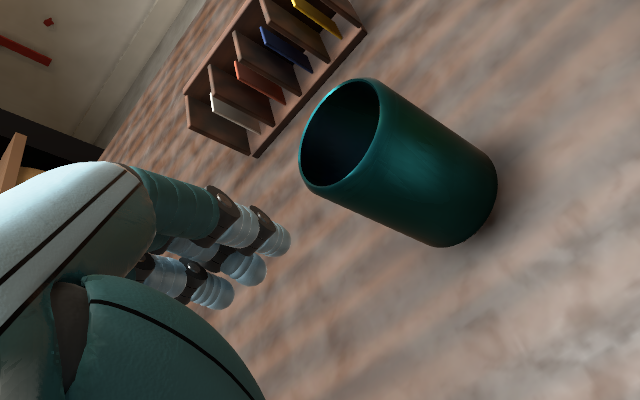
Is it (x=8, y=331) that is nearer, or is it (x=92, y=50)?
(x=8, y=331)

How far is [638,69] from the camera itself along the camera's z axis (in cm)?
35.9

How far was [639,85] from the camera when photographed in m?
0.35

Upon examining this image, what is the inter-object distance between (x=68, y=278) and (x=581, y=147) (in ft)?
1.20

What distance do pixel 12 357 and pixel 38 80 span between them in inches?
191.18

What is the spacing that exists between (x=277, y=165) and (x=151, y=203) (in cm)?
56.1

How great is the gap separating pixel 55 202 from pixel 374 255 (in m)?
0.41

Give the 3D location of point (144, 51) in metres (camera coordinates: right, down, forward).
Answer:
(-1.399, -1.183, 4.242)

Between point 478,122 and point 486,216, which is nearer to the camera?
point 486,216

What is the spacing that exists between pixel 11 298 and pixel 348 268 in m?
0.45

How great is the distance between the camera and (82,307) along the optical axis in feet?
0.25

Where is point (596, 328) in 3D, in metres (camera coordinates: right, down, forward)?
(0.168, 0.078, 0.324)

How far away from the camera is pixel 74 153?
2833 millimetres

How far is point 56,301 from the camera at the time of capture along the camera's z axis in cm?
7.4

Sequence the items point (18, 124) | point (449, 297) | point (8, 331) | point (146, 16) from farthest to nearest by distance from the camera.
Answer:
point (146, 16), point (18, 124), point (449, 297), point (8, 331)

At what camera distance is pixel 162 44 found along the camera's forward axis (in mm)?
4149

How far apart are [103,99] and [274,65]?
4244mm

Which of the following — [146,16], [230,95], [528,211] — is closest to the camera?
[528,211]

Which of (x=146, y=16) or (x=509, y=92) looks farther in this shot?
(x=146, y=16)

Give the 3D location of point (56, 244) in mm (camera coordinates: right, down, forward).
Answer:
(-40, 7, 81)

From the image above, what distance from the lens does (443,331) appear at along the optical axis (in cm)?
40.5

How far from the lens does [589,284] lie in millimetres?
335

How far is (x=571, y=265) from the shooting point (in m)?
0.35
